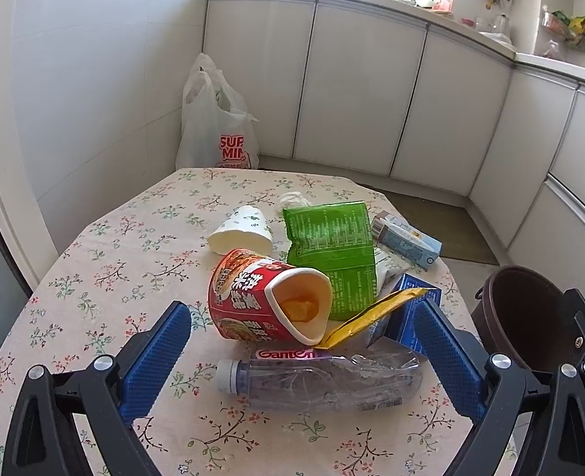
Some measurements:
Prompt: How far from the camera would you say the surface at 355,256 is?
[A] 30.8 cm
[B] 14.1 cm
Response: A

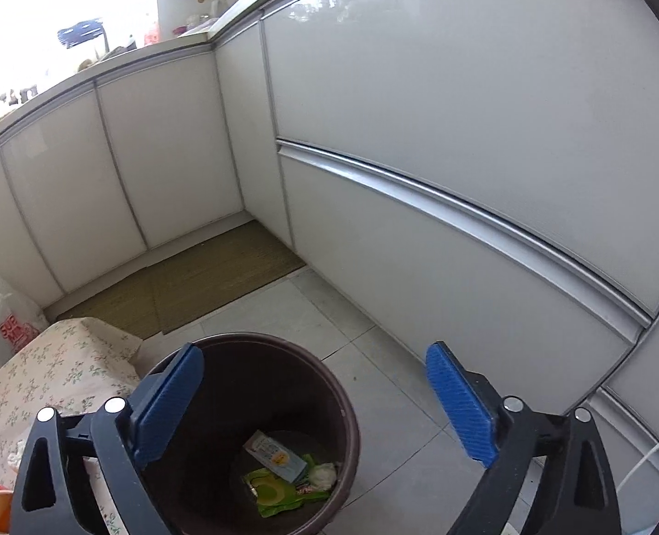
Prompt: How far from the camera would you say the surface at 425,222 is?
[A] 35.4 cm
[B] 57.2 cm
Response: A

